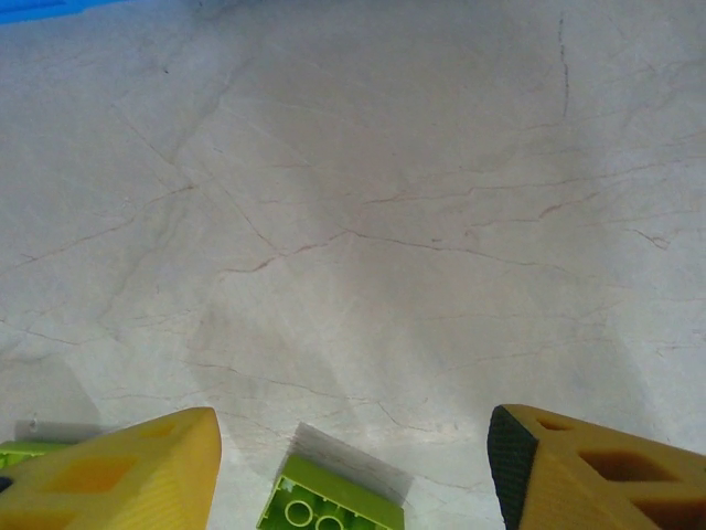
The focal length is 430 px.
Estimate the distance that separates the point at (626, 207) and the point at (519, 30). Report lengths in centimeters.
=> 9.4 cm
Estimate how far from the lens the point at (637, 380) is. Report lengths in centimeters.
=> 20.3 cm
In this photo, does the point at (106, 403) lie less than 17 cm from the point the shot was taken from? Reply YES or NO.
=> NO
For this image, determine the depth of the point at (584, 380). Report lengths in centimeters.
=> 20.5 cm
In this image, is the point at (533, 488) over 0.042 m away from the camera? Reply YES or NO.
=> YES
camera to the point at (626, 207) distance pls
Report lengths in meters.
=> 0.197 m
